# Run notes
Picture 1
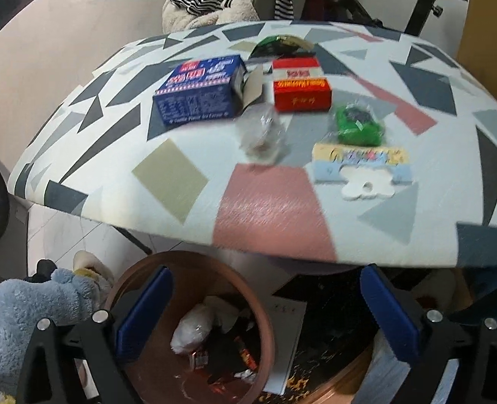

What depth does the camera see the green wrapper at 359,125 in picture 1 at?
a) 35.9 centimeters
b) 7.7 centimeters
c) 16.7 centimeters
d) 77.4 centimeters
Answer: c)
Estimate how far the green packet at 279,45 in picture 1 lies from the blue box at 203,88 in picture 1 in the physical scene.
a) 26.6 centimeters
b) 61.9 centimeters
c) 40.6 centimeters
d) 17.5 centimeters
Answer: d)
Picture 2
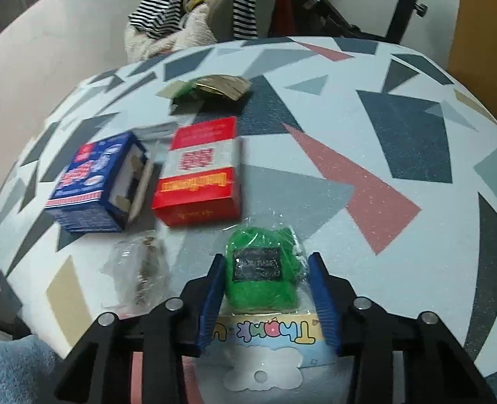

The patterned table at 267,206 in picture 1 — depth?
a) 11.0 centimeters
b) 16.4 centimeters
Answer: b)
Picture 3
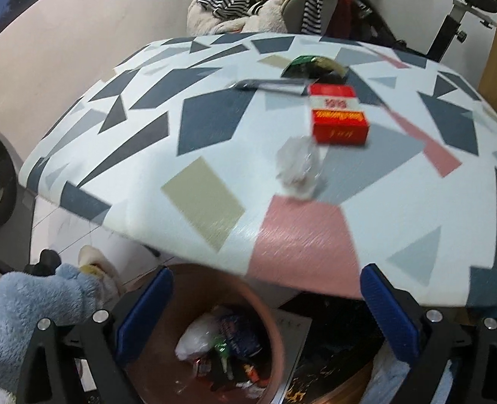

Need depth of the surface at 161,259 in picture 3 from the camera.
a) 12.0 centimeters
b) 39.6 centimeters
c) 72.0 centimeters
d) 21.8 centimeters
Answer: c)
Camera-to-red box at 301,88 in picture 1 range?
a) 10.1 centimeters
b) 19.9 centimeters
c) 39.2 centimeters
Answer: b)
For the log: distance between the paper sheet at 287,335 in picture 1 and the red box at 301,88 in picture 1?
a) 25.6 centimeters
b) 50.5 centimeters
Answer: b)
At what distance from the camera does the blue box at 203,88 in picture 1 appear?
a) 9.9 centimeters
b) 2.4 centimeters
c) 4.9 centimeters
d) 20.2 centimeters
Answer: d)
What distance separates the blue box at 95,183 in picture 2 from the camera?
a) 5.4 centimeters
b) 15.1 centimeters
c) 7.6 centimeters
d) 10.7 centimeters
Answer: b)
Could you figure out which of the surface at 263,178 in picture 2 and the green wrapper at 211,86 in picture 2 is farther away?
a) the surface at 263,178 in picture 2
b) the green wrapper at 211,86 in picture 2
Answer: b)
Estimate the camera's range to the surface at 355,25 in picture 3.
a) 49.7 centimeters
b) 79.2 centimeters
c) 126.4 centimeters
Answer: b)
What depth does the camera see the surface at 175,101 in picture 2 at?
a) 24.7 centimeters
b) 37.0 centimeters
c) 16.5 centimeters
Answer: a)
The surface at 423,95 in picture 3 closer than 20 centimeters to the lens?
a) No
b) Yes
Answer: a)
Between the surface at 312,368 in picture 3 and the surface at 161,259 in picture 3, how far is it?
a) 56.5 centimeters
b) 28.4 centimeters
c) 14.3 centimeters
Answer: a)
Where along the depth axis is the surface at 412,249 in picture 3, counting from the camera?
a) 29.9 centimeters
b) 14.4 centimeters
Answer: b)
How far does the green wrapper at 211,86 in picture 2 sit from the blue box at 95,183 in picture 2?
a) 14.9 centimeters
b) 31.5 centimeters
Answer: a)
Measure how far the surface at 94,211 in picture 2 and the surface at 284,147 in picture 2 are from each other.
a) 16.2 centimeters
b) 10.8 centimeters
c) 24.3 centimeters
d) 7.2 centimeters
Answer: a)
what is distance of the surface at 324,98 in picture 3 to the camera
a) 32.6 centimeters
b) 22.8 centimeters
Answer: b)
